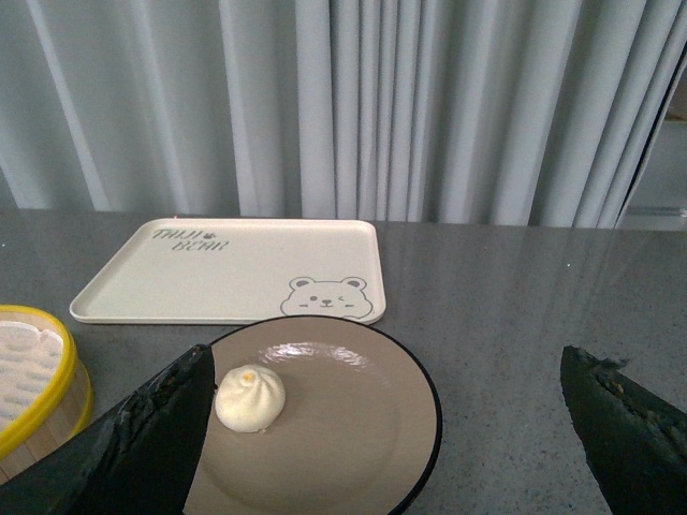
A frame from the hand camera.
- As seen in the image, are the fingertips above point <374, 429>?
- Yes.
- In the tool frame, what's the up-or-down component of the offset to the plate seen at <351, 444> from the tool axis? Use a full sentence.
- To line the gripper up with the plate seen at <351, 444> in its own frame, it must move 8.9 inches down.
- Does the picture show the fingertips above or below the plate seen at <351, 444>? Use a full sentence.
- The fingertips appear above the plate seen at <351, 444> in the picture.
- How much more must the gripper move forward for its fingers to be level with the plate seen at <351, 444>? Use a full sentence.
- Moving straight along its axis, the tool tip reaches the level of the plate seen at <351, 444> after 5.7 inches.
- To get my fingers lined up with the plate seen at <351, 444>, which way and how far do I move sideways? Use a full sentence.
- In the left-right direction, the plate seen at <351, 444> is displaced from the claw by 0.1 inches to the left.
